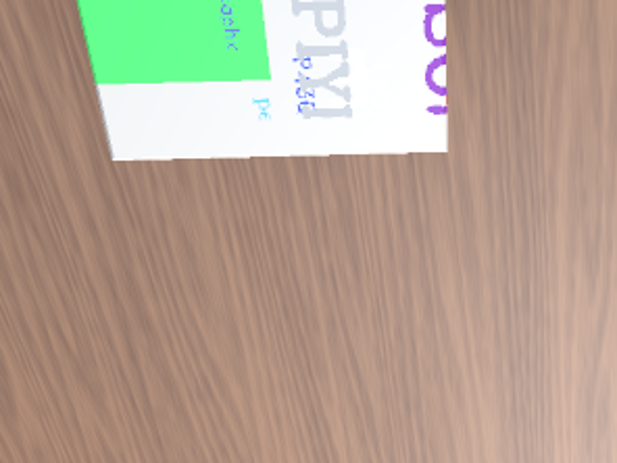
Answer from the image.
what is distance of pixel (445, 349) to the camera
Answer:
Its depth is about 28.0cm.
what is distance of pixel (151, 122) to the camera
Answer:
Its depth is about 18.5cm.
what is distance of pixel (611, 180) to the camera
Answer:
Its depth is about 24.5cm.
what is distance of the box near (259, 3) to the camera
Answer:
Its depth is about 17.1cm.
what is distance of pixel (259, 57) to the camera
Answer:
Its depth is about 17.6cm.
what is distance of pixel (142, 376) to the camera
Answer:
Its depth is about 29.5cm.
